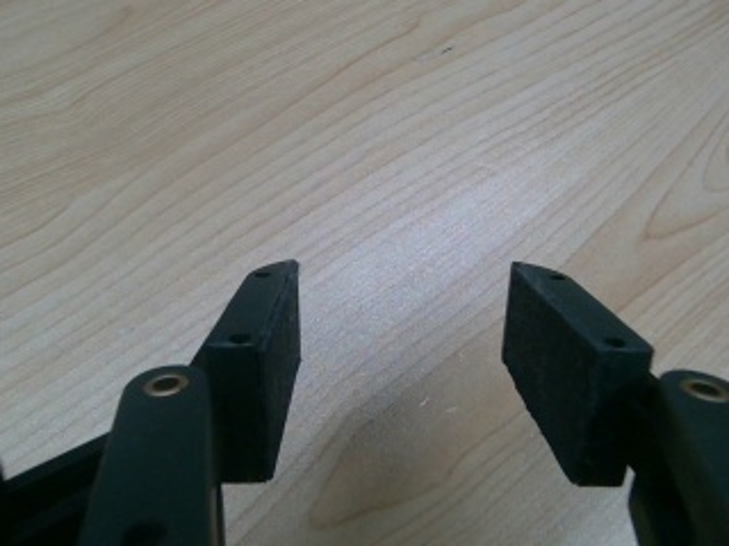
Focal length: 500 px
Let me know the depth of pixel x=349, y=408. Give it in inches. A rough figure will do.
5 in
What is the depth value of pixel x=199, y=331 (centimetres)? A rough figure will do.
14 cm
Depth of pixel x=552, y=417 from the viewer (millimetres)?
84 mm
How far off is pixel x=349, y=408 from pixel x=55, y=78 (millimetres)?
182 mm
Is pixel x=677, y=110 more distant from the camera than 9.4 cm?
yes
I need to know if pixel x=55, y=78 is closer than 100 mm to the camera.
no
